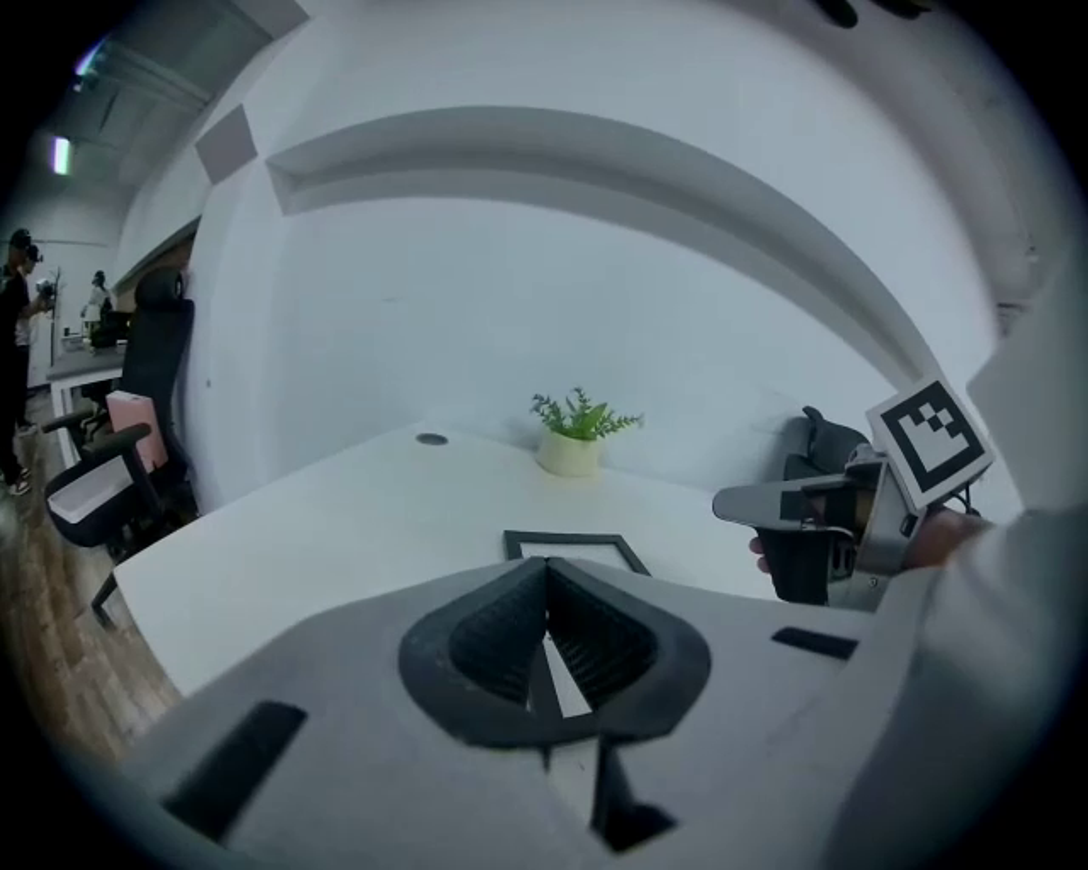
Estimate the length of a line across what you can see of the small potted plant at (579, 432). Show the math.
Physical span ~ 18.3 cm
Endpoints: (543, 436), (628, 427)
Apparent span = sqrt((628 - 543)**2 + (436 - 427)**2) = 85 px
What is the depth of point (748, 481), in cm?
60.1
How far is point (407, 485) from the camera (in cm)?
33.9
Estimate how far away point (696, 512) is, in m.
0.464
